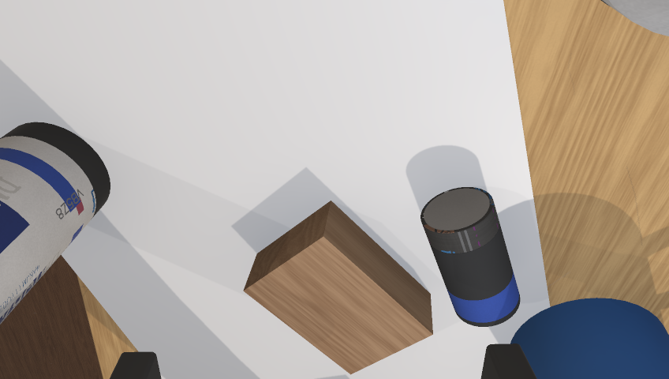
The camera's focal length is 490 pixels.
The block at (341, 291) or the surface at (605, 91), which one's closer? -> Pretty sure it's the surface at (605, 91).
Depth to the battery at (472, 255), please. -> It's 21.5 cm away.
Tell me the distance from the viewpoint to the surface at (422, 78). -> It's 20.8 cm away.
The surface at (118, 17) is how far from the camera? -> Somewhere near 20.8 cm.
